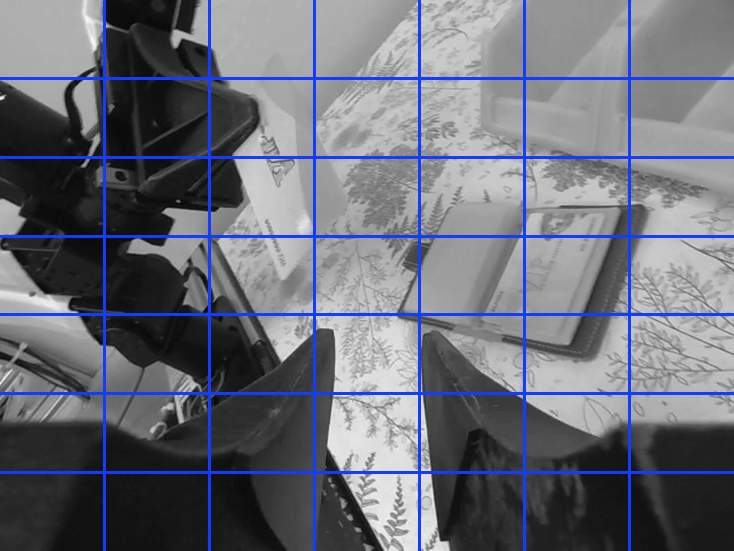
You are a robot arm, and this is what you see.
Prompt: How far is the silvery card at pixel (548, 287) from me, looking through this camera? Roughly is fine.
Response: Its depth is about 30 centimetres.

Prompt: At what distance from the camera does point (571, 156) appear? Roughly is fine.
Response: Roughly 36 centimetres.

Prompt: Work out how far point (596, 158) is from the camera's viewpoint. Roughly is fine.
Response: Close to 30 centimetres.

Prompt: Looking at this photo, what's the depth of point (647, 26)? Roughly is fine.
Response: Looks like 26 centimetres.

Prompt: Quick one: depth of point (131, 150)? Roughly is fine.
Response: Close to 28 centimetres.

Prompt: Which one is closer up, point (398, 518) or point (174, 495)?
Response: That would be point (174, 495).

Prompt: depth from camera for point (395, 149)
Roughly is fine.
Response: Estimated at 54 centimetres.

